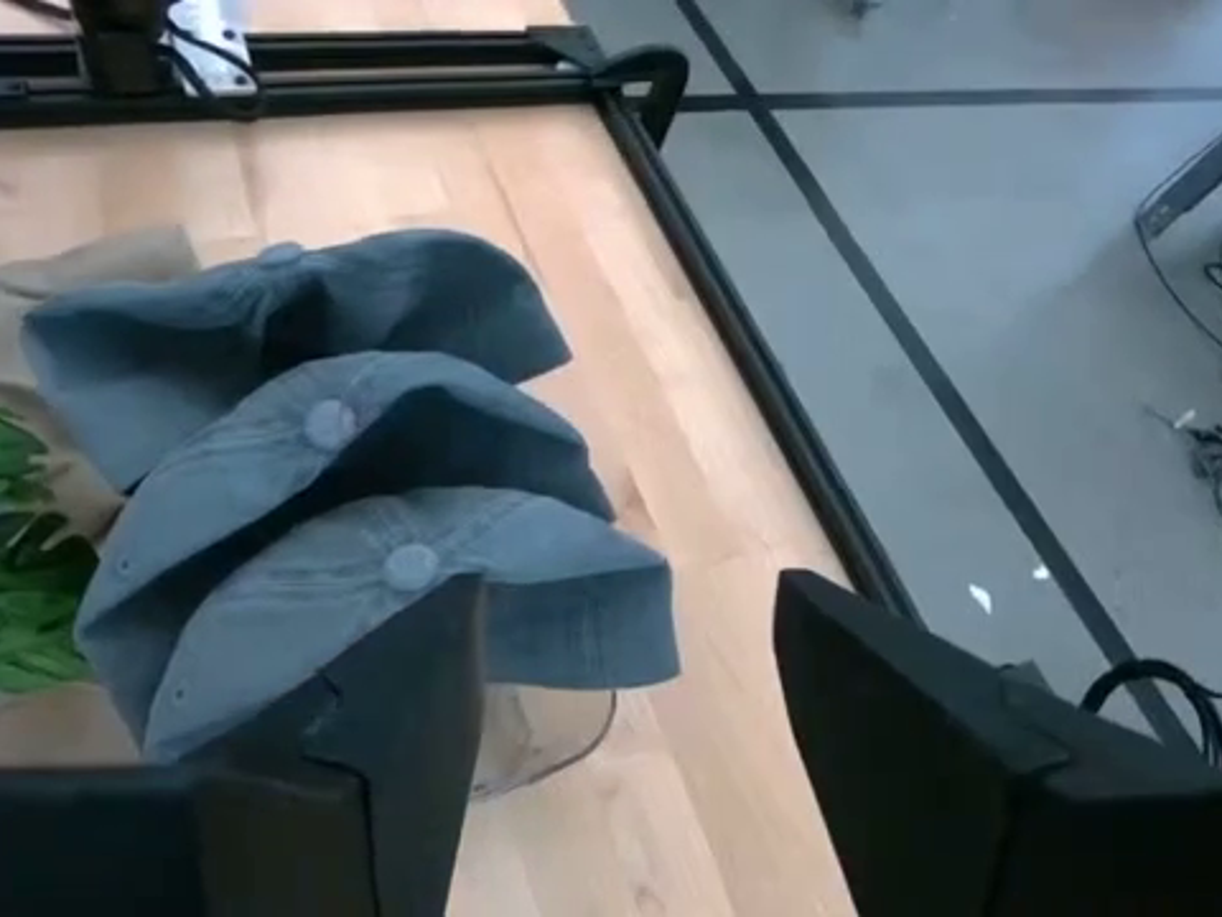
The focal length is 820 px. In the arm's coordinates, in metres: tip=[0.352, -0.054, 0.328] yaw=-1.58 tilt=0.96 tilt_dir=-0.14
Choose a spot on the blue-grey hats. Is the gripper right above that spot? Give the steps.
Blue-grey hats: pixel (342, 485)
Where the gripper would land: (441, 893)
Gap right in the picture ≈ -0.055 m
Gap up in the picture ≈ 0.108 m
Picture right, in the arm's axes = (cos(yaw), sin(yaw)) = (cos(-1.58), sin(-1.58)) = (-0.009, -1.000)
Picture up, in the arm's axes = (-sin(yaw), cos(yaw)) = (1.000, -0.009)
Move = gap right × picture right + gap up × picture up = -0.055 × (-0.009, -1.000) + 0.108 × (1.000, -0.009) = (0.108, 0.054) m
New position = tip + move = (0.352, -0.054) + (0.108, 0.054) = (0.460, 0.000) m
Distance to move = √(0.108² + 0.054²) = 0.121 m
Lined up (within 0.02 m)? 0.121 ≥ 0.02, so no
